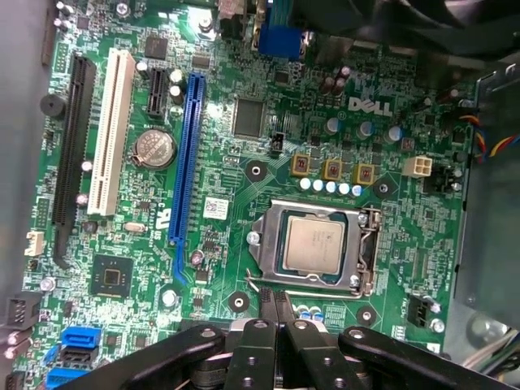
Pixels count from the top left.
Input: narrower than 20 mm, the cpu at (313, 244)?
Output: No.
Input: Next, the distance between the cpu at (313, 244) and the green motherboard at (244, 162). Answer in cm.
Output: 6.0 cm.
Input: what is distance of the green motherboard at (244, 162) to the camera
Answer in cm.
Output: 18.3 cm.
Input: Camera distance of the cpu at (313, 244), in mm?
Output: 180 mm.
